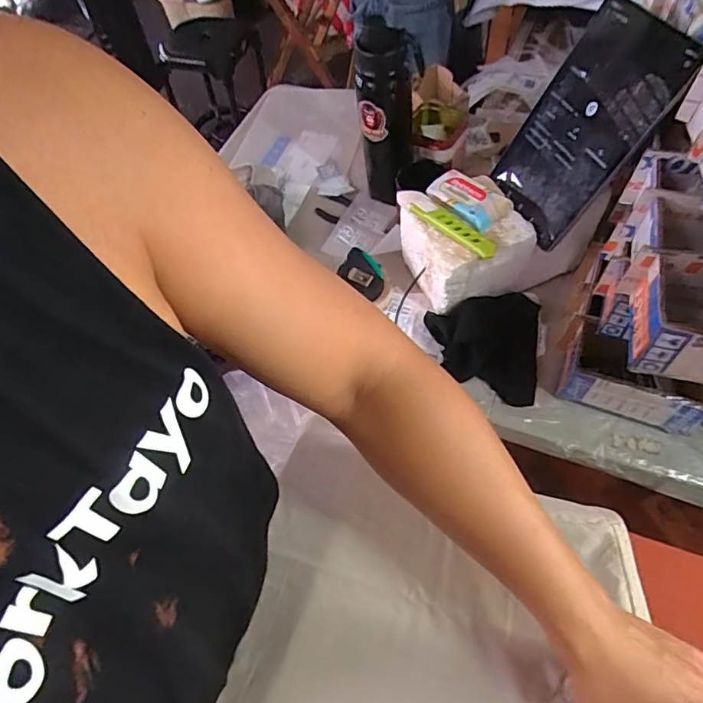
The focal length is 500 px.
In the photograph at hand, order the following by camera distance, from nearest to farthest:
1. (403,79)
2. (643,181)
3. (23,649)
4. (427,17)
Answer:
(23,649), (643,181), (403,79), (427,17)

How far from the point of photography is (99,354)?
0.20 m

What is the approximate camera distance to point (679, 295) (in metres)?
0.51

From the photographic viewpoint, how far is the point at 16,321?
0.18 meters

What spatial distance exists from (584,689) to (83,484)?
1.061 feet

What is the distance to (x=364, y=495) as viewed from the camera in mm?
473

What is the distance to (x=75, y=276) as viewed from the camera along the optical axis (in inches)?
7.67

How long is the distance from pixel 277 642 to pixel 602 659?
0.25 meters

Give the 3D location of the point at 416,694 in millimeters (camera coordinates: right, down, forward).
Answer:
(51, 265, 382)

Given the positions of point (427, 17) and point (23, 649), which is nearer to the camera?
point (23, 649)

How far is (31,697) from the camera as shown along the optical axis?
0.19 m

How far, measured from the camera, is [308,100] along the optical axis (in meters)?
1.02

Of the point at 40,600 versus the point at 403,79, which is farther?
the point at 403,79

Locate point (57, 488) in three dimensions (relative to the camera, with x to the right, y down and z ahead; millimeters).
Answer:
(-112, 52, 194)

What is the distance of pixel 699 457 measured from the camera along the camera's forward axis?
1.924 ft

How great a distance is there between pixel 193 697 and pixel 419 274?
56.6 centimetres

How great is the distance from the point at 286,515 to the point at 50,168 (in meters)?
0.36

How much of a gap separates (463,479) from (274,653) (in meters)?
0.24

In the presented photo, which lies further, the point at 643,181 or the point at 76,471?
the point at 643,181

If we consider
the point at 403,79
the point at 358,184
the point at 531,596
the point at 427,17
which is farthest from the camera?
the point at 427,17

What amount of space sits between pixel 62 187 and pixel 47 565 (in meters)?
0.15

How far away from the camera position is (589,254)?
27.03 inches

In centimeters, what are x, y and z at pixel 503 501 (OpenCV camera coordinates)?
(9.9, 9.7, 32.2)
